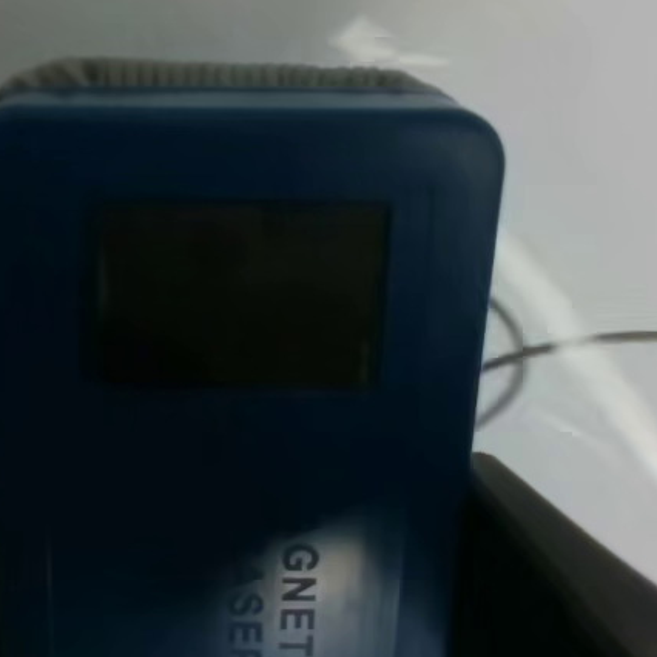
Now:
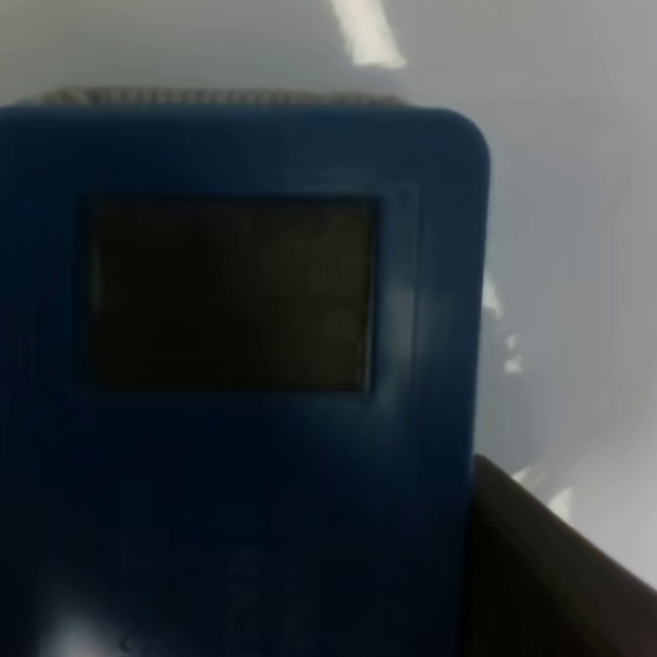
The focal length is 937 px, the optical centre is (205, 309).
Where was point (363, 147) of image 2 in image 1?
moved
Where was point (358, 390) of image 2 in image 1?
moved
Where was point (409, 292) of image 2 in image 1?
moved
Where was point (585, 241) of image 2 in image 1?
out of view
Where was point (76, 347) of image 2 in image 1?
moved
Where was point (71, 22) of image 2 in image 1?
out of view
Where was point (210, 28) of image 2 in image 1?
out of view
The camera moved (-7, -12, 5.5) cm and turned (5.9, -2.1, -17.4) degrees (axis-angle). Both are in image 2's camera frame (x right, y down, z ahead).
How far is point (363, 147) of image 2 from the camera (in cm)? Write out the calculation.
Match in image 1: it moved, so can't triangulate
Depth by eye ~ 9.9 cm
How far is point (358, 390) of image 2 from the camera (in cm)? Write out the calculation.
Match in image 1: it moved, so can't triangulate
Depth by eye ~ 10.2 cm
